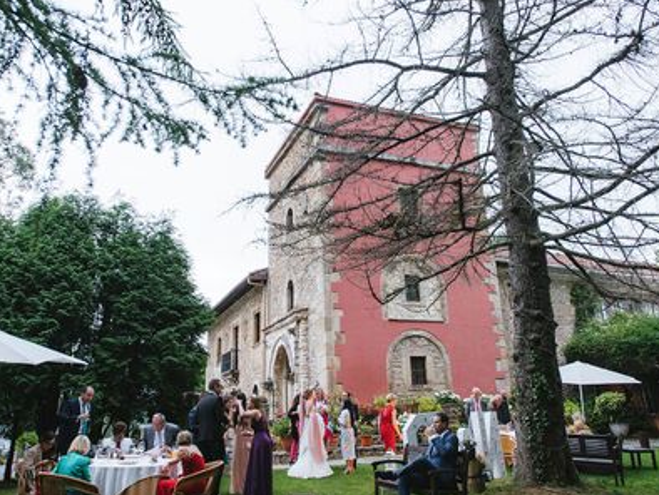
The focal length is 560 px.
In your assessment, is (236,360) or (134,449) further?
(236,360)

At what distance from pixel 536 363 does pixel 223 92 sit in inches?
241

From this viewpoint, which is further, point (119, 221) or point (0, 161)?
point (0, 161)

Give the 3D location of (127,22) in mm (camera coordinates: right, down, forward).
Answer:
(-1305, -1462, 3537)

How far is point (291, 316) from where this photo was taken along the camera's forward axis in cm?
1915

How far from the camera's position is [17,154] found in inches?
129

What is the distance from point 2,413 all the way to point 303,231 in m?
7.93

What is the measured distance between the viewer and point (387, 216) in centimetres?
726

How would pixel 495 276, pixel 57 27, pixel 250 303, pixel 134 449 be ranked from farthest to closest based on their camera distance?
pixel 250 303 → pixel 495 276 → pixel 134 449 → pixel 57 27

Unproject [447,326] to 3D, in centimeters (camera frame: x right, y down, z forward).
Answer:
(394, 261, 1879)

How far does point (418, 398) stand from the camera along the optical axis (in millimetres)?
17389

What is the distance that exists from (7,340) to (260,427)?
3533 millimetres

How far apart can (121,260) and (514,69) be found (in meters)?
9.37

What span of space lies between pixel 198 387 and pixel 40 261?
4.36 m

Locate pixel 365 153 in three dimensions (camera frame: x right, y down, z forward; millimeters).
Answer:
(443, -1169, 6768)

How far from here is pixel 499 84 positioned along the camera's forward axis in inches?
279

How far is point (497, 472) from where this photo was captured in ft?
33.9

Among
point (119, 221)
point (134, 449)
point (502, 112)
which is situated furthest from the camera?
point (119, 221)

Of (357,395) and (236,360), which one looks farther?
(236,360)

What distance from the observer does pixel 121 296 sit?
12362 millimetres

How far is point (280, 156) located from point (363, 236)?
232 centimetres

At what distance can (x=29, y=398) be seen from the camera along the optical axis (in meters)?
11.5

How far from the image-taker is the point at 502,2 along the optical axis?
664cm
